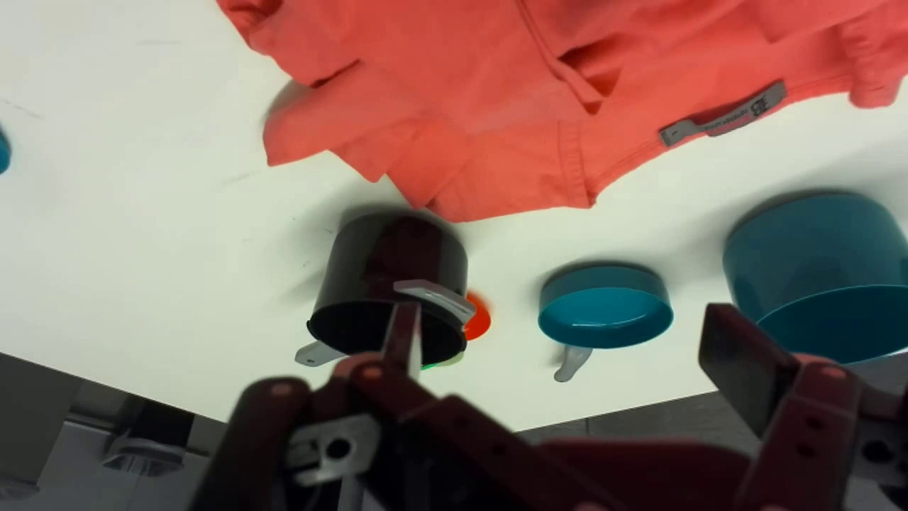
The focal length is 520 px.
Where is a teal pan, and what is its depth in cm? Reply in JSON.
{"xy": [602, 312], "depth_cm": 51.4}
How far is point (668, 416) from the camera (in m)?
0.974
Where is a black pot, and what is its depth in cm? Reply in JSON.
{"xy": [396, 263], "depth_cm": 36.9}
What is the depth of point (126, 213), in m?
0.424
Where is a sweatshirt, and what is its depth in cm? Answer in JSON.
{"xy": [462, 100], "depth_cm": 29.4}
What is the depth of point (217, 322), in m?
0.581
